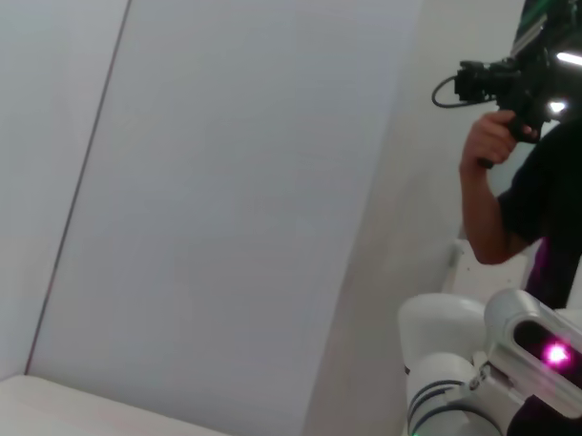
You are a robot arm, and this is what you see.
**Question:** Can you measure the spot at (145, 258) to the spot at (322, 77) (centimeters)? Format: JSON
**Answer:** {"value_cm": 33}

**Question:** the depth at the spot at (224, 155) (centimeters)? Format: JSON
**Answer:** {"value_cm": 76}

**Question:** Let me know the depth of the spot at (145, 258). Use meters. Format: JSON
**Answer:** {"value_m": 0.77}

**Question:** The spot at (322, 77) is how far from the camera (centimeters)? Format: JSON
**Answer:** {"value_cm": 76}

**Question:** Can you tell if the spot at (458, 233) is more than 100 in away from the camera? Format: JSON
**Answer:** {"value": false}

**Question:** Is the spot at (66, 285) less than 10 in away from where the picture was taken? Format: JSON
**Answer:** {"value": false}

